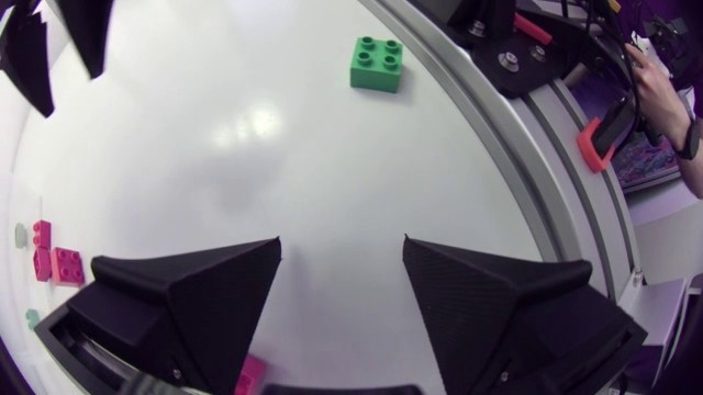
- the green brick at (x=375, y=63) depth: 14.5 cm
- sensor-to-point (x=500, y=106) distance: 11.5 cm
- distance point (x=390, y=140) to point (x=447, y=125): 4.1 cm
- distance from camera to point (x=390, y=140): 14.6 cm
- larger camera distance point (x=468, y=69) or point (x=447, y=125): Point (x=447, y=125)
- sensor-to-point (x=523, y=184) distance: 12.0 cm
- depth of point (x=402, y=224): 13.0 cm
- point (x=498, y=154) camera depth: 13.4 cm
